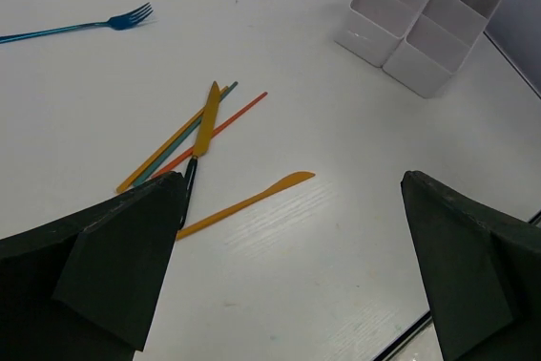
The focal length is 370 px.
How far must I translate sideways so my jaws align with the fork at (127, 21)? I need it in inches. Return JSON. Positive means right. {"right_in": -9.1}
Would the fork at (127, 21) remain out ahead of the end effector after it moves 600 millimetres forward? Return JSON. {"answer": false}
